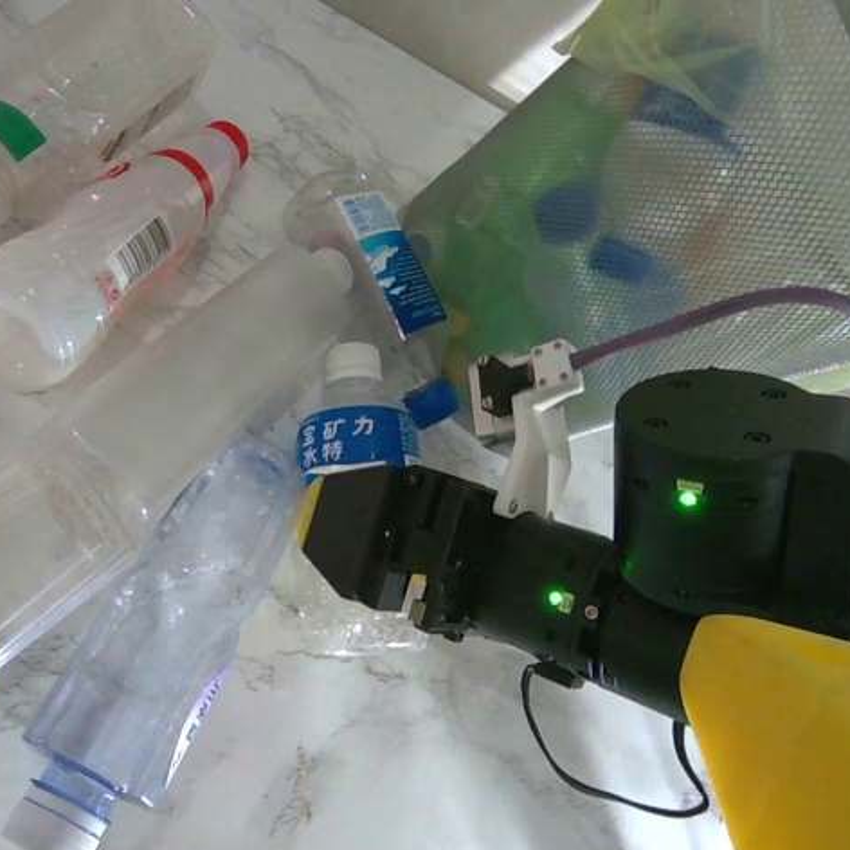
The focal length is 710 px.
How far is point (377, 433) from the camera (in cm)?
35.0
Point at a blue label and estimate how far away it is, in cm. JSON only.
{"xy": [339, 440], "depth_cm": 34.9}
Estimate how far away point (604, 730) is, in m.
0.49
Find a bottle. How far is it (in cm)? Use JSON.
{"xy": [103, 67], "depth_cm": 33.3}
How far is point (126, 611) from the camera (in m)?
0.31
